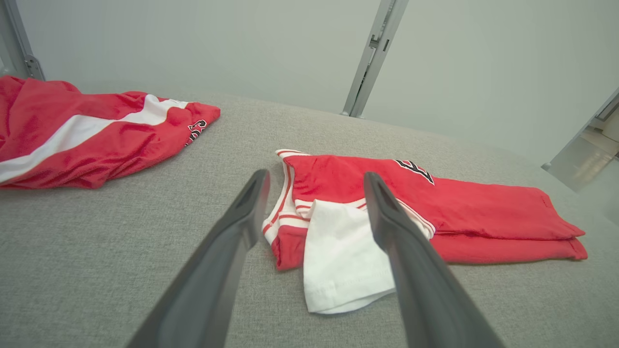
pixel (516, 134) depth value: 0.951 metres
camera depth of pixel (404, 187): 0.270 metres
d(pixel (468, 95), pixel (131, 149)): 1.003 metres
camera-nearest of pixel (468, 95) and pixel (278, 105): pixel (278, 105)
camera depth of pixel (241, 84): 0.761 metres
